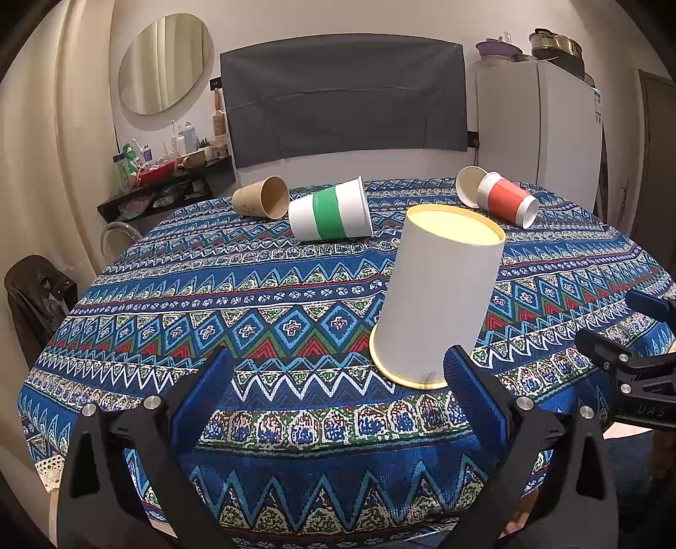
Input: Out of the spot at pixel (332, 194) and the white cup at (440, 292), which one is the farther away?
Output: the spot at pixel (332, 194)
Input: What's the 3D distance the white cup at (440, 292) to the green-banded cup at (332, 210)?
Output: 19.3cm
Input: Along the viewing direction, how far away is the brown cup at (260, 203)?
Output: 37.4cm
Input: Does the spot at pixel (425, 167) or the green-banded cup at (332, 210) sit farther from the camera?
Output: the spot at pixel (425, 167)
